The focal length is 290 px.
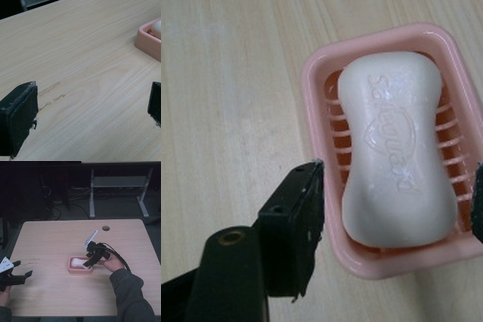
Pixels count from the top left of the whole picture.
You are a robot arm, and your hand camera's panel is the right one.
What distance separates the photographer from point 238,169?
19.0 cm

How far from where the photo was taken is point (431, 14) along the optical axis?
0.606ft

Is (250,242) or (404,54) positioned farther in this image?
(404,54)

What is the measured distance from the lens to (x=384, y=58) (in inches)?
5.18

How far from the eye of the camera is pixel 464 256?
0.118m

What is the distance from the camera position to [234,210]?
18.4 centimetres

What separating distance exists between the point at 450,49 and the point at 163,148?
0.185 meters

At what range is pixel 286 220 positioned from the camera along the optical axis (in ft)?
0.225

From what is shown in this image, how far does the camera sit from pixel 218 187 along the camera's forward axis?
0.191m

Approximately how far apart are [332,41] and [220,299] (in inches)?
7.10

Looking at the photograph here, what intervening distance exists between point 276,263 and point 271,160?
11.9 cm

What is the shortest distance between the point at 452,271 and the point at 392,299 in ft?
0.117

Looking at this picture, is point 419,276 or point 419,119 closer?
point 419,119

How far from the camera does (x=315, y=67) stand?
15.5cm

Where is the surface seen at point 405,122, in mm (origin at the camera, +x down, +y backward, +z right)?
(-16, -120, 36)

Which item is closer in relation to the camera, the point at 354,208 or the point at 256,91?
the point at 354,208

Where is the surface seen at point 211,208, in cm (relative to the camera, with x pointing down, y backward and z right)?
(2.9, -18.8, -6.5)

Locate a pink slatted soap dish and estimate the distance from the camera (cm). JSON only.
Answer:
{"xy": [317, 81], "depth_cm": 15.5}
